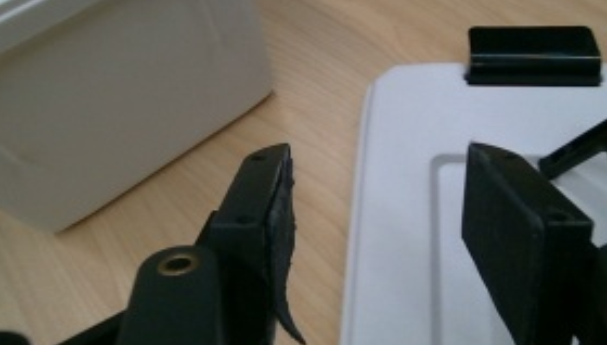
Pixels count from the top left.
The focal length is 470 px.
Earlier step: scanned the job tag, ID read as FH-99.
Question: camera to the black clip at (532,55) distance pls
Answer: I'd estimate 23.1 centimeters.

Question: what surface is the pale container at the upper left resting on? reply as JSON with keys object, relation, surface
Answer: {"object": "pale container", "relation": "on", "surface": "wood-grain tabletop"}

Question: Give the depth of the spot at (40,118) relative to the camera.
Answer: I'd say 20.4 centimeters.

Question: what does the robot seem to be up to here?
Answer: probably handling the white lid-like item

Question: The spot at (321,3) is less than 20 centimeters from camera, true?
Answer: no

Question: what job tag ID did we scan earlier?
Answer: The scanned job tag ID was FH-99.

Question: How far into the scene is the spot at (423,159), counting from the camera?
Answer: Maybe 22.6 centimeters.

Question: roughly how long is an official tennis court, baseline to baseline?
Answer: A tennis court is about 23.8 m long.

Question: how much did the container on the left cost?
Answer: can't tell from a photo

